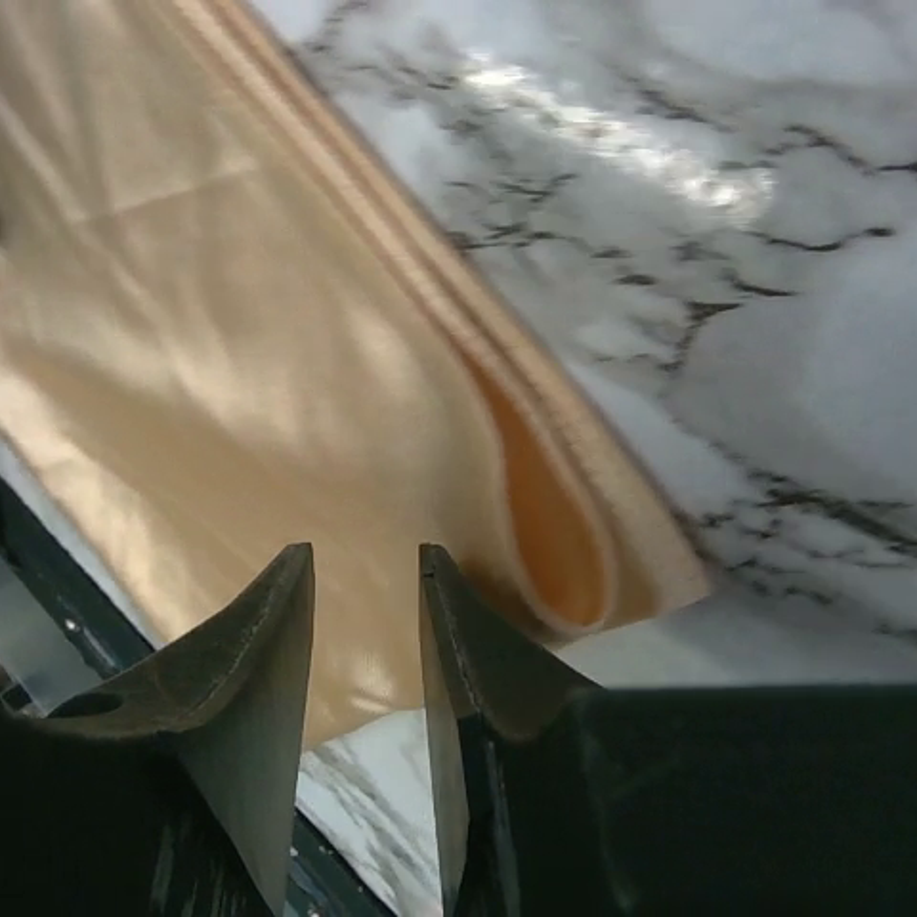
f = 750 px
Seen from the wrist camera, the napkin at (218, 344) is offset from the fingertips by 4.0 centimetres to the left.
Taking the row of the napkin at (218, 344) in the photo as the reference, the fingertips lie below it.
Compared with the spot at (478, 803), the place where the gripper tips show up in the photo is higher.
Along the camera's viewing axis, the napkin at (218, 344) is 20.0 centimetres out.
